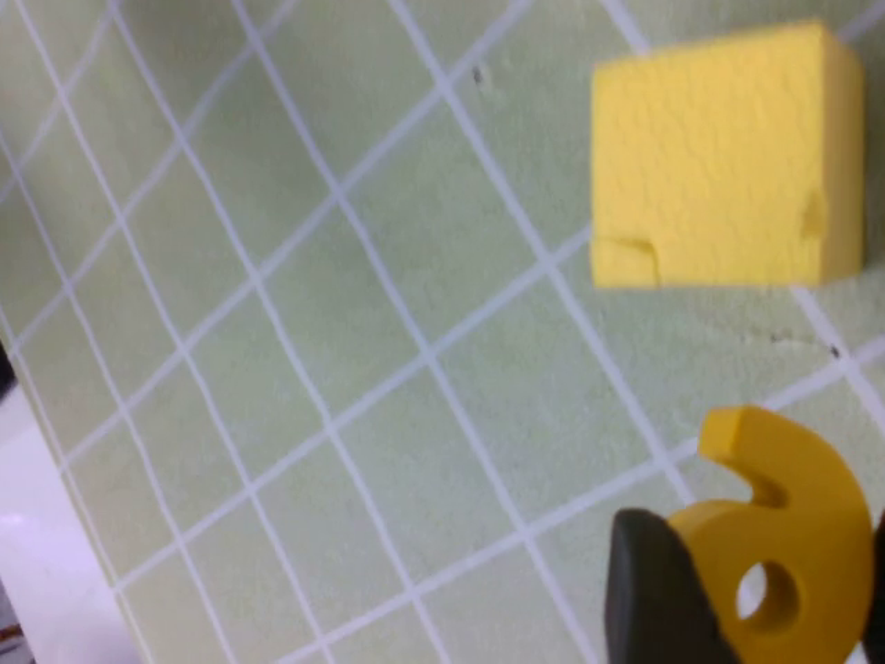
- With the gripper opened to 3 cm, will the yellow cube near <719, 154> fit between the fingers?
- nope
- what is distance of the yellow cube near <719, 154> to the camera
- 12.4 cm
